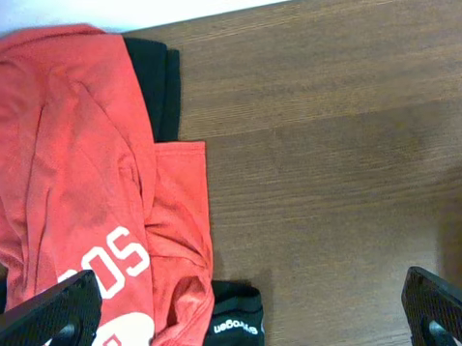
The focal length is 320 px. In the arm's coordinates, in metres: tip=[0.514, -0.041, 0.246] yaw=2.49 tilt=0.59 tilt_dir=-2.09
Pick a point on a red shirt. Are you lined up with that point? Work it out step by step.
Red shirt: at (61, 164)
Where the gripper would land: (273, 234)
Error right in the picture ≈ -0.230 m
Error up in the picture ≈ 0.074 m
Picture right, in the arm's axes = (cos(yaw), sin(yaw)) = (cos(2.49), sin(2.49)) = (-0.795, 0.606)
Picture up, in the arm's axes = (-sin(yaw), cos(yaw)) = (-0.606, -0.795)
Move = error right × picture right + error up × picture up = -0.230 × (-0.795, 0.606) + 0.074 × (-0.606, -0.795) = (0.138, -0.198) m
Target = tip + move = (0.514, -0.041) + (0.138, -0.198) = (0.652, -0.239) m
Length of the move = √(0.138² + (-0.198)²) = 0.241 m
Lined up (within 0.02 m)? 0.241 ≥ 0.02, so no
